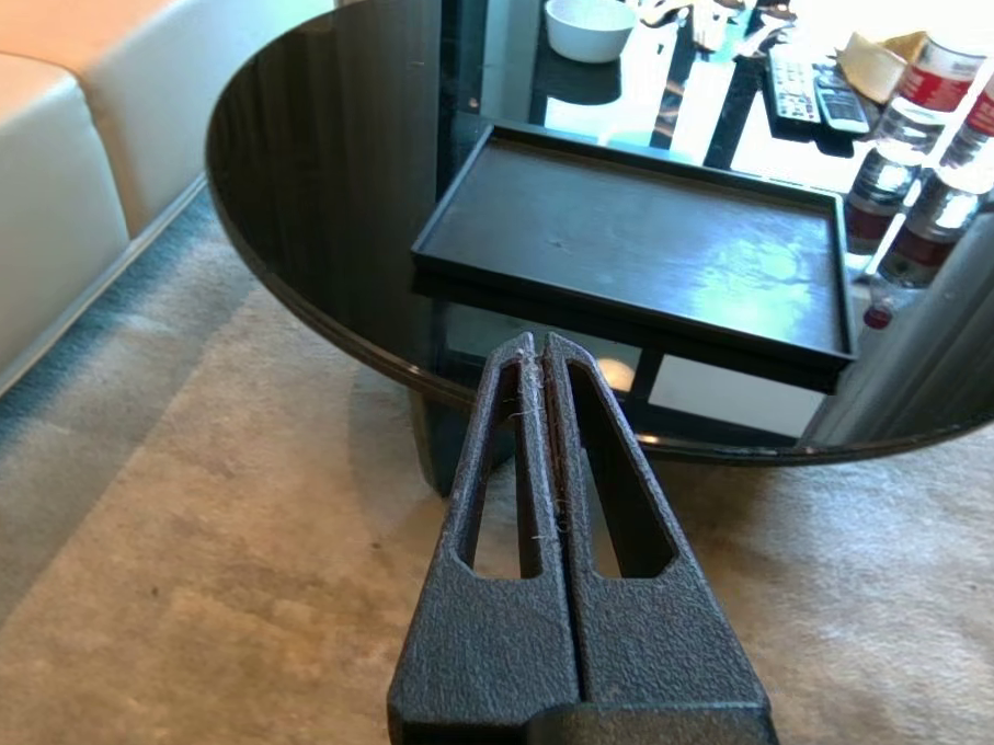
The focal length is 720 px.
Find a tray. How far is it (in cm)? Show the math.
Position in the image: (654, 248)
Edge pixels: (443, 198), (848, 298)
Span in pixels = √((848 − 443)² + (298 − 198)²) = 417 px
Physical span ≈ 36.8 cm
Distance = focal length × physical span / span in pixels = 720 × 36.8 / 417 = 63.5 cm
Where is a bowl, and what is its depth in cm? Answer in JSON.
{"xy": [591, 39], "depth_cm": 90.2}
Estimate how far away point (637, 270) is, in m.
0.617
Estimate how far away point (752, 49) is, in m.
0.991
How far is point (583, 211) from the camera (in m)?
0.673
